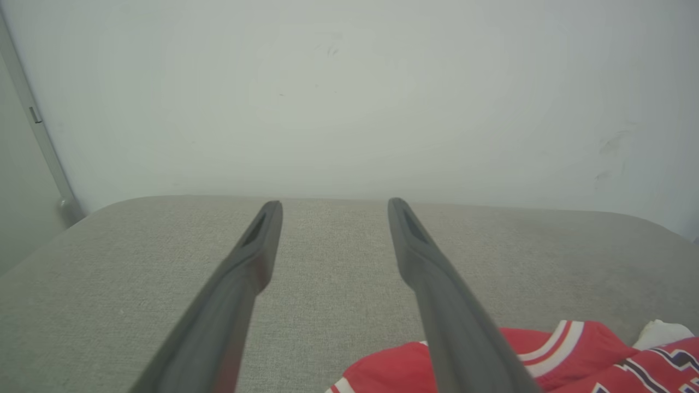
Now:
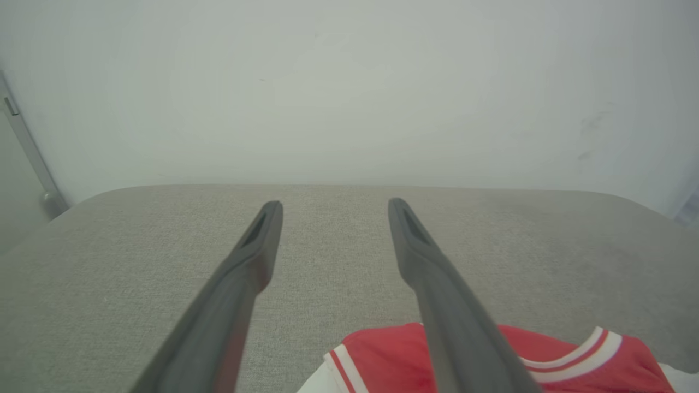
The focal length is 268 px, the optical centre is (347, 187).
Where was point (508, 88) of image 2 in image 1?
[523, 106]
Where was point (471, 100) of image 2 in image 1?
[486, 117]
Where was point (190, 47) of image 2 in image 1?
[211, 62]
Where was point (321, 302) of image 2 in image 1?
[339, 322]
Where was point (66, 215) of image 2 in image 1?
[82, 224]
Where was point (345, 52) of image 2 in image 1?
[362, 68]
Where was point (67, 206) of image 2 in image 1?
[84, 215]
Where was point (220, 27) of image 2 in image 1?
[241, 42]
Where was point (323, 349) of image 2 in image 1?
[341, 373]
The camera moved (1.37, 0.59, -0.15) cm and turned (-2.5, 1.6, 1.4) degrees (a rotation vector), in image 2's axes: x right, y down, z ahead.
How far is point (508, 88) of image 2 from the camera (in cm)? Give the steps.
Same point in image 1: (523, 106)
Lens distortion: small
Without the rotation = (523, 106) rotated by (2.5, -1.6, -1.4) degrees = (513, 90)
Shift in x = 513 - 508 = 5 px, too small to triangulate
Depth ≈ 62.1 cm
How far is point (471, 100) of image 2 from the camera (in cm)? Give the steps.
Same point in image 1: (486, 117)
Lens distortion: small
Without the rotation = (486, 117) rotated by (2.5, -1.6, -1.4) degrees = (476, 102)
Shift in x = 476 - 471 = 5 px, too small to triangulate
Depth ≈ 62.7 cm
